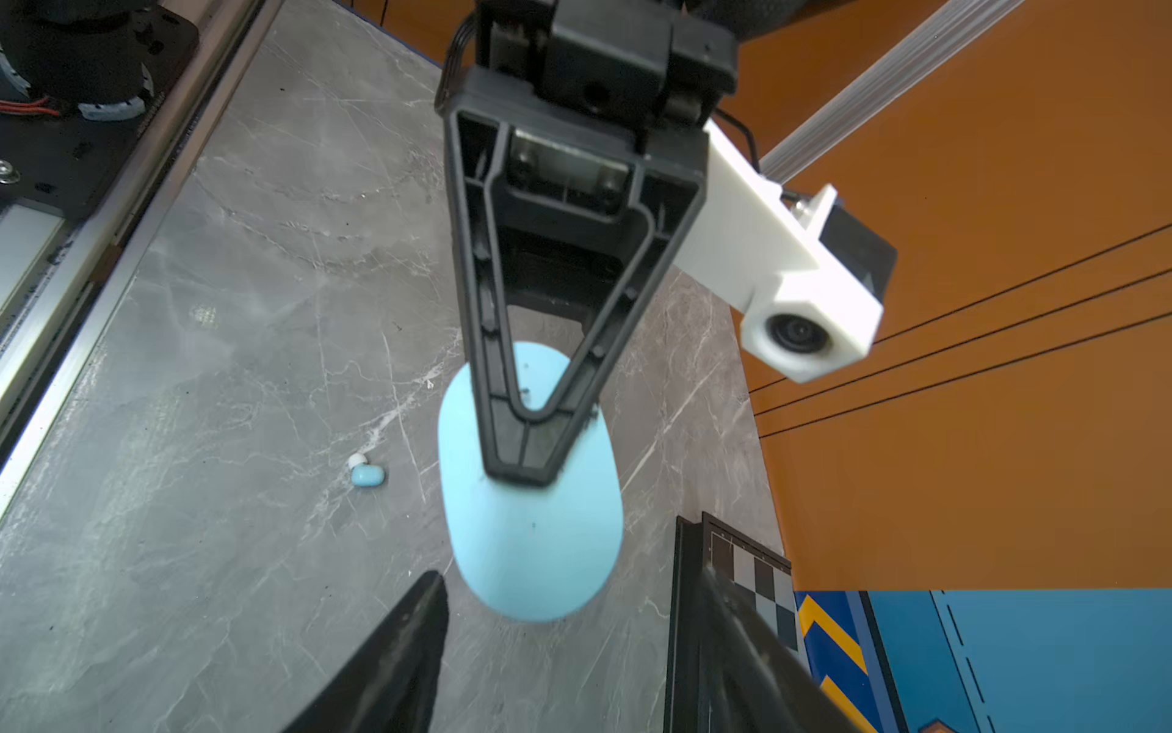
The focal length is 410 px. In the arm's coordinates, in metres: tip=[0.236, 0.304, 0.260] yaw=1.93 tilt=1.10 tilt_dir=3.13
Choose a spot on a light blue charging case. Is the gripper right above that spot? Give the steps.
Light blue charging case: at (535, 538)
Going straight down, the gripper lands at: (568, 589)
Gap right in the image: about -0.013 m
Gap up in the image: about 0.009 m
Image right, in the arm's axes = (cos(yaw), sin(yaw)) = (cos(1.93), sin(1.93)) = (-0.352, 0.936)
Image up, in the arm's axes = (-sin(yaw), cos(yaw)) = (-0.936, -0.352)
Move = gap right * image right + gap up * image up = -0.013 * (-0.352, 0.936) + 0.009 * (-0.936, -0.352) = (-0.004, -0.015) m
Goal = tip + move = (0.236, 0.304) + (-0.004, -0.015) = (0.232, 0.289) m
Distance to move = sqrt((-0.004)^2 + (-0.015)^2) = 0.016 m
Lined up (within 0.02 m)? 0.016 < 0.02, so yes
